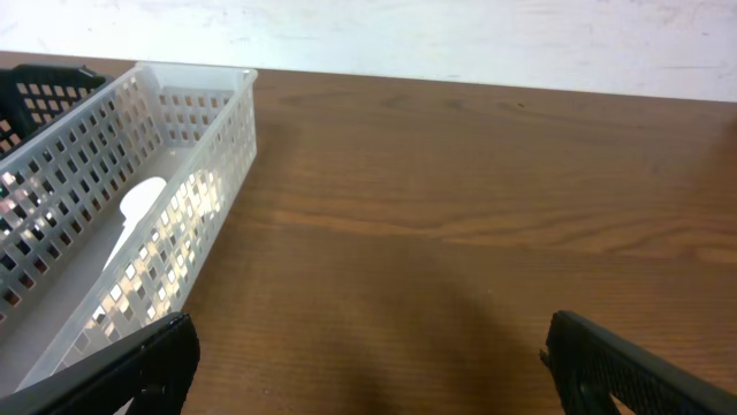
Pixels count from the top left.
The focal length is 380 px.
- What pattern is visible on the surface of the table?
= The brown surface displays a wood-grain pattern.
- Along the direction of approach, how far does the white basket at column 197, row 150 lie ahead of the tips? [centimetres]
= 18
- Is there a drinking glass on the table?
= No, there is not.
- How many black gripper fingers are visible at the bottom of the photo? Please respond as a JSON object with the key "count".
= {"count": 2}
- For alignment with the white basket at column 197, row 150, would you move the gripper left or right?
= left
